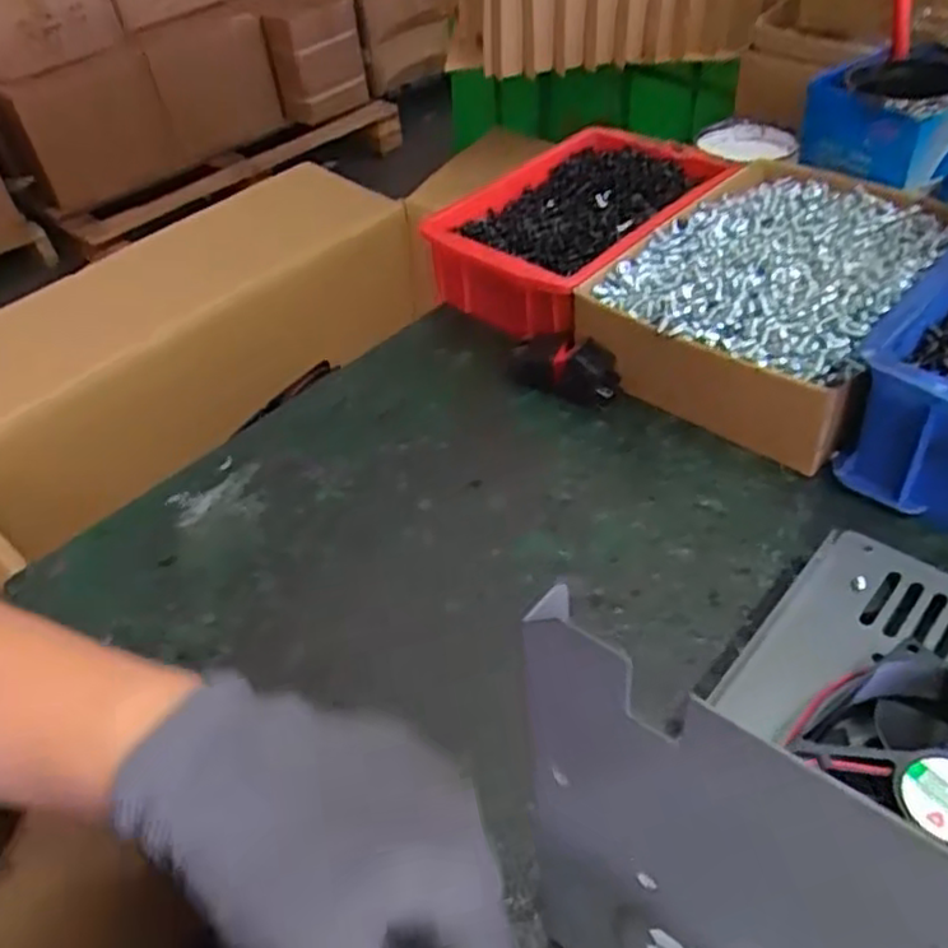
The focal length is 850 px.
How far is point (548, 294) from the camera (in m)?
0.557
